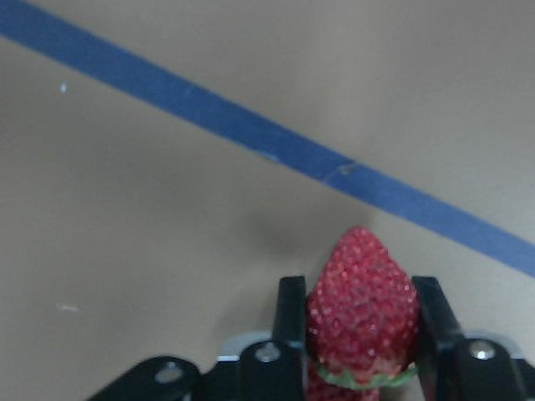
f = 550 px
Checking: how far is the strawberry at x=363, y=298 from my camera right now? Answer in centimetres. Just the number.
13.4

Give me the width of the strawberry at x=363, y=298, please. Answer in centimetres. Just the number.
2.7

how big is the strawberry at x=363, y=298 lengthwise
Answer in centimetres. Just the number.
4.0

